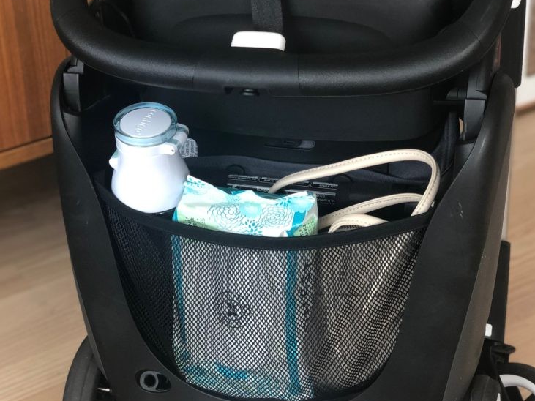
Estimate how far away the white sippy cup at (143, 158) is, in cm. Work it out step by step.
Endpoints: (148, 102), (148, 213)
True size ≈ 9.5 cm
Size in pixels = 213 - 102 = 111 px
Focal length ≈ 870 px
Depth = focal length * true size / size in pixels = 870 * 9.5 / 111 = 74.5 cm
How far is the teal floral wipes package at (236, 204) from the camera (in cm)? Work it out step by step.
Endpoints: (179, 200), (318, 218)
True size ≈ 11.8 cm
Size in pixels = sqrt((318 - 179)^2 + (218 - 200)^2) = 140 px
Depth = focal length * true size / size in pixels = 870 * 11.8 / 140 = 73.3 cm
